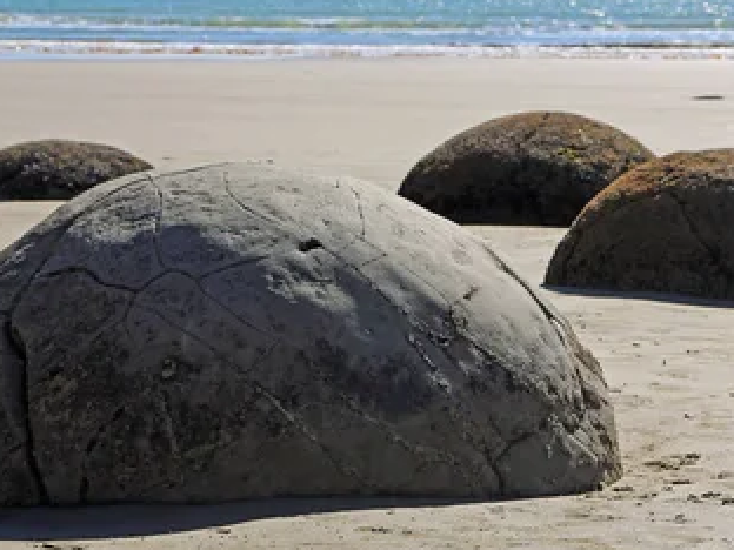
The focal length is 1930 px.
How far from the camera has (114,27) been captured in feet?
211

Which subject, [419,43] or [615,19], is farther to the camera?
[615,19]

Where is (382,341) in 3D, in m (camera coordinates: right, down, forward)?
(0.04, 0.19, 5.47)

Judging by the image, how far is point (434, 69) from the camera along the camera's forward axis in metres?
36.7

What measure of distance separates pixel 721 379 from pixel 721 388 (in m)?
0.19

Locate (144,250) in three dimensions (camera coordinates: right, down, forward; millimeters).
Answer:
(-641, -71, 5625)

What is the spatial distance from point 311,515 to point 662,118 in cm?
1847

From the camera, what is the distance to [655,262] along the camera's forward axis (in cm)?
962

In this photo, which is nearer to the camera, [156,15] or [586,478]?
[586,478]

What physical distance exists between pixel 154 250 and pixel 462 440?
1.04 meters

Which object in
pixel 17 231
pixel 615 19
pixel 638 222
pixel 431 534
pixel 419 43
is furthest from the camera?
pixel 615 19

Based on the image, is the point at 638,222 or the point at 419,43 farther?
the point at 419,43

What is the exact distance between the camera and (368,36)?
5689 centimetres

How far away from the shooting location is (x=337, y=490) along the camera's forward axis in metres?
5.43

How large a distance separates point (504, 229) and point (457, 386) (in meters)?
6.97

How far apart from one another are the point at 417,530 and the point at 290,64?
33889 mm

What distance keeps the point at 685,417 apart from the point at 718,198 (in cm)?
291

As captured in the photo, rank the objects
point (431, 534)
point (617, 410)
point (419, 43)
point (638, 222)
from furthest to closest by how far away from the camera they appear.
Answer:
point (419, 43), point (638, 222), point (617, 410), point (431, 534)

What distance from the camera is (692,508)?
5.42m

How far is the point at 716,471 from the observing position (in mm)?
5926

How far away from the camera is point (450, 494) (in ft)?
18.0

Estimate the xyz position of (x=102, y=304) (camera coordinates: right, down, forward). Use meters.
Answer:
(-0.75, 0.08, 5.54)

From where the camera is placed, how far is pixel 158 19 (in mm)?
69771
